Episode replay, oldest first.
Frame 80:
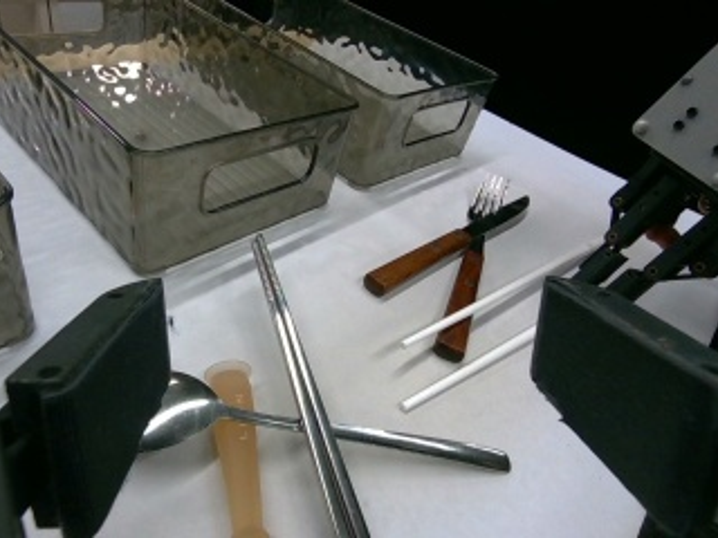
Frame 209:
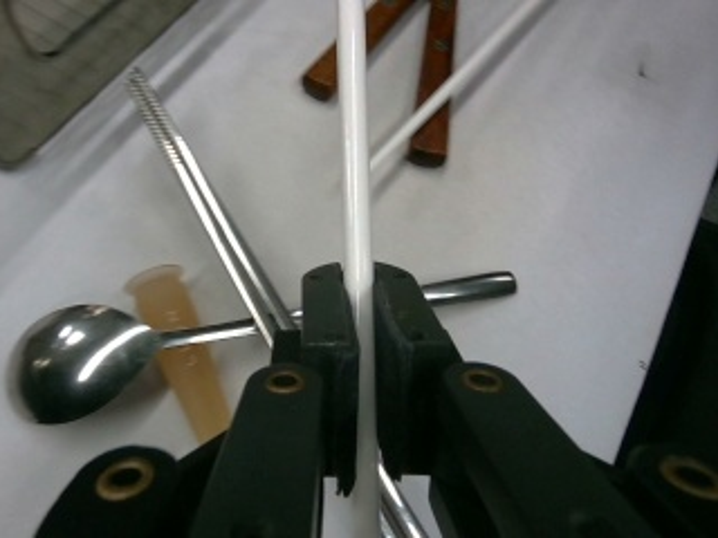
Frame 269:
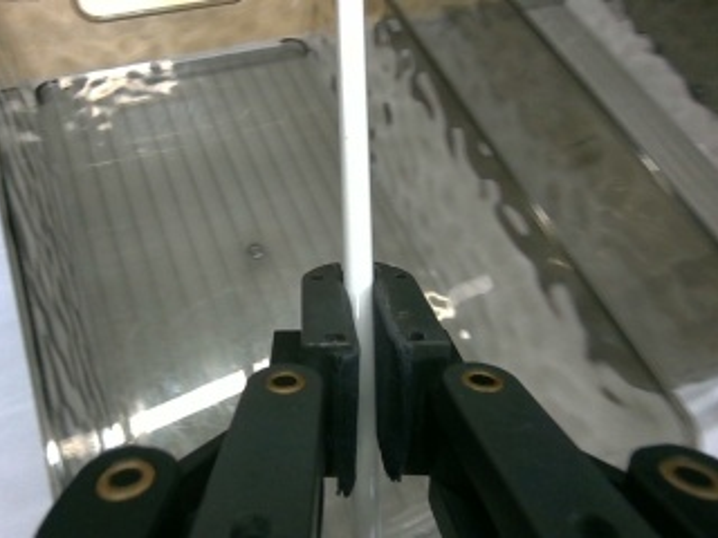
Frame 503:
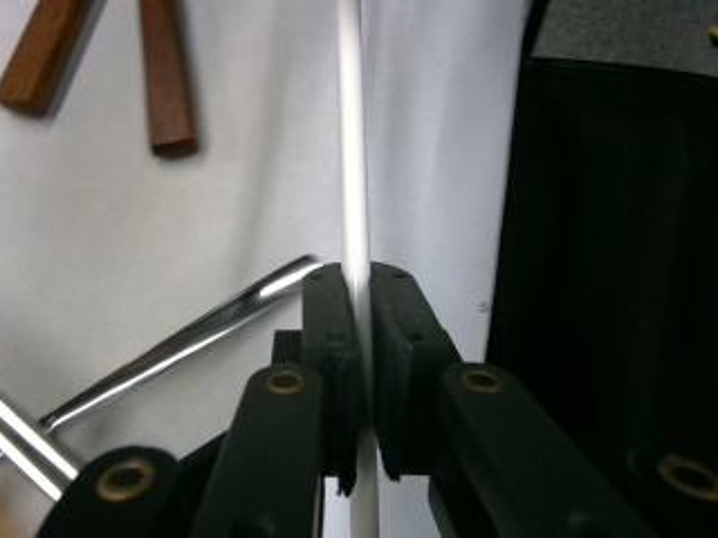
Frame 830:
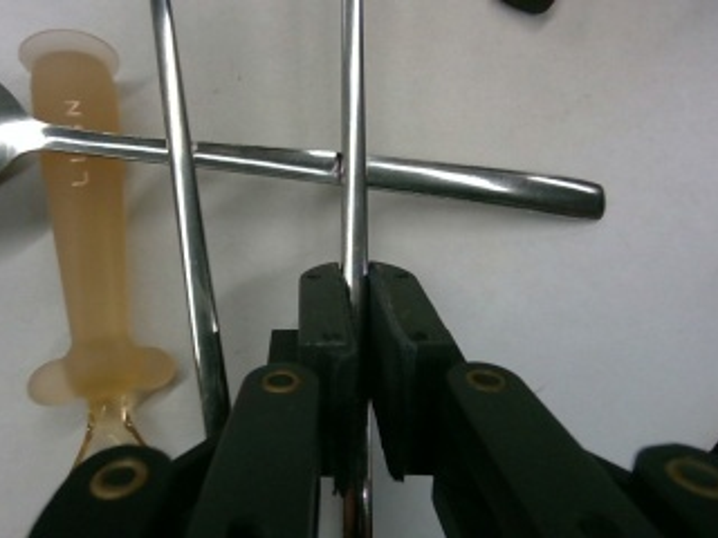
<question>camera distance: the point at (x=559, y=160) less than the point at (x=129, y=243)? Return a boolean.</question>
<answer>false</answer>
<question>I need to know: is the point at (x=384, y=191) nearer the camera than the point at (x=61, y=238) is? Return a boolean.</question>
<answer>false</answer>
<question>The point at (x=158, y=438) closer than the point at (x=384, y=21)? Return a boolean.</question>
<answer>true</answer>
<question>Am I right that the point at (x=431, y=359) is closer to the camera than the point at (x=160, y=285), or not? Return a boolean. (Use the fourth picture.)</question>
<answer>true</answer>
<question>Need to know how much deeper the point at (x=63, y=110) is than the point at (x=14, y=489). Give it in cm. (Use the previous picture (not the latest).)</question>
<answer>The point at (x=63, y=110) is 3.1 centimetres farther back.</answer>
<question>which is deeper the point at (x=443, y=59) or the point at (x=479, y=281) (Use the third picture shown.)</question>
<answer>The point at (x=443, y=59), by depth.</answer>
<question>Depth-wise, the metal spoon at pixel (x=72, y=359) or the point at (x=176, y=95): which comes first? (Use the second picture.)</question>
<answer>The metal spoon at pixel (x=72, y=359), by the look of it.</answer>
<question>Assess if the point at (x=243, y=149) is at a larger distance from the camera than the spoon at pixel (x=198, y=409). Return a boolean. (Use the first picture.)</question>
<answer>true</answer>
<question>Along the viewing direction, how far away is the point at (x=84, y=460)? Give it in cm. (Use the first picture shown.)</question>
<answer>It's 6.2 centimetres away.</answer>
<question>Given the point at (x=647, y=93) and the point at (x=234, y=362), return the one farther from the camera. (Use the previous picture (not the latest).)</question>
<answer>Farther: the point at (x=647, y=93)</answer>
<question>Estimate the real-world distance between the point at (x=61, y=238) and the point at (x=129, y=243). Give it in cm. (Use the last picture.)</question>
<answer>About 1.6 centimetres apart.</answer>
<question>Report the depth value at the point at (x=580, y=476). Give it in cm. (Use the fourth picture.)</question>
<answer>Close to 5.4 centimetres.</answer>
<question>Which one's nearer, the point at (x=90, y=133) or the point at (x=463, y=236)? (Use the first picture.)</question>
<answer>The point at (x=90, y=133) is closer to the camera.</answer>
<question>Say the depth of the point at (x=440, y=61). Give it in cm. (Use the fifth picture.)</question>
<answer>13.4 centimetres from the camera.</answer>
